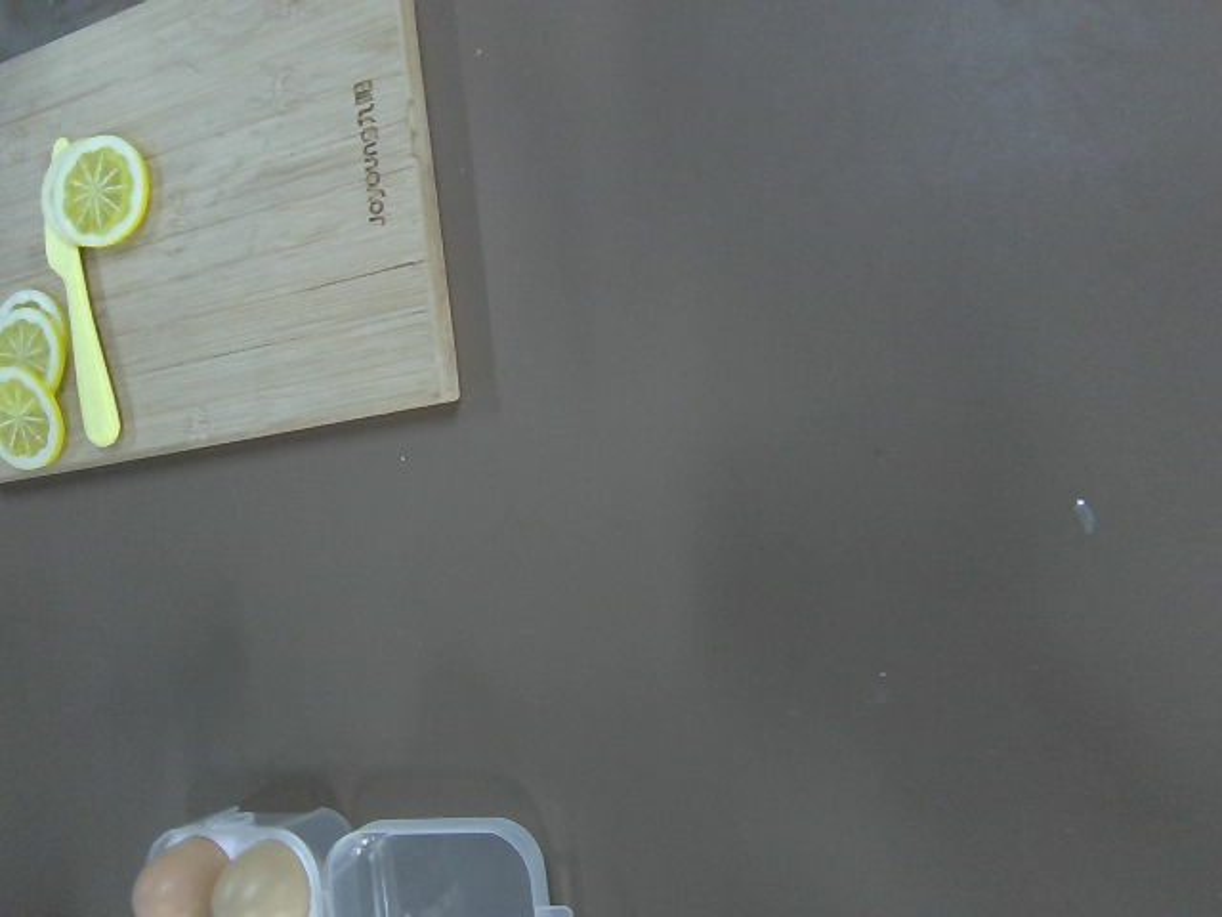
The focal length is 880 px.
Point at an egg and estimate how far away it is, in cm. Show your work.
Position in the image: (176, 883)
Edges: (138, 876), (218, 876)
Apparent span = 218 - 138 = 80 px
Actual span ~ 3.7 cm
Depth = focal length * actual span / apparent span = 880 * 3.7 / 80 = 40.7 cm
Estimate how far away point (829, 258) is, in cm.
35.8
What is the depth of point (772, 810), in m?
0.363
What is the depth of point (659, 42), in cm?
38.4
